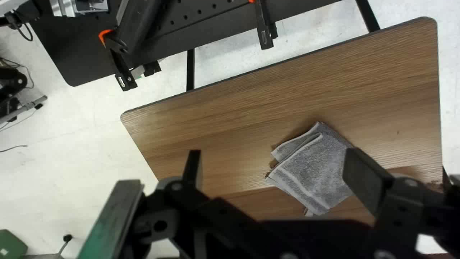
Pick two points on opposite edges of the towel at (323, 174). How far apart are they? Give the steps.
Real span ≈ 19.3 cm
Opposite edges: (284, 142), (349, 195)
Span in the image = √((349 − 284)² + (195 − 142)²) = 84 px
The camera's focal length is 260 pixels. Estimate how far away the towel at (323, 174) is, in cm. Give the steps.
Distance = focal length × real span ÷ span in the image = 260 × 19.3 ÷ 84 = 59.7 cm
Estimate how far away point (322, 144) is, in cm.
53.4
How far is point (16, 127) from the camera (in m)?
1.776
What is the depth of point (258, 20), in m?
0.421
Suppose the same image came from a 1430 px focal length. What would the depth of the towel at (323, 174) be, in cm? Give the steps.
Distance = focal length × real span ÷ span in the image = 1430 × 19.3 ÷ 84 = 328.6 cm
